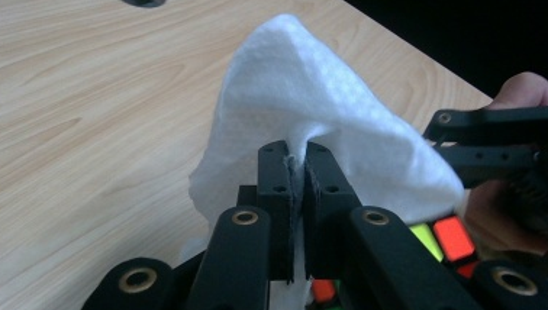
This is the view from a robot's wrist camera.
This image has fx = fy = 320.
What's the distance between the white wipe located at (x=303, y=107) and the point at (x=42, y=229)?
156 mm
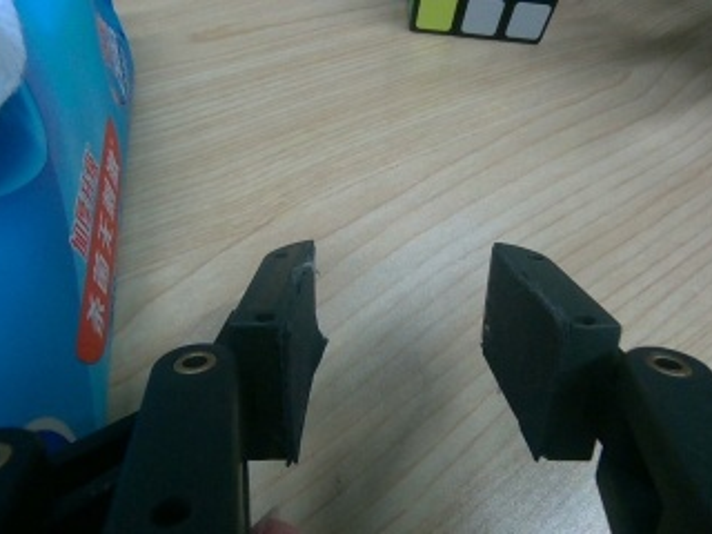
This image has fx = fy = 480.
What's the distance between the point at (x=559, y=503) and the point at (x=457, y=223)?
79 mm
